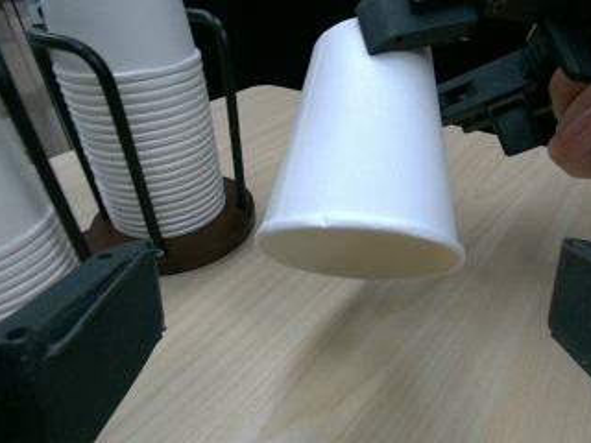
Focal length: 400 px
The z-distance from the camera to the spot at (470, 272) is 23.3 centimetres.
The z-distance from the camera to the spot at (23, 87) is 134.2 centimetres.
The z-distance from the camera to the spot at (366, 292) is 22.3 centimetres.
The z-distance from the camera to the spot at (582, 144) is 15.6 centimetres.
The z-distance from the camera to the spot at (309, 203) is 12.7 centimetres.
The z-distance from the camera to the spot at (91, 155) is 23.0 centimetres.
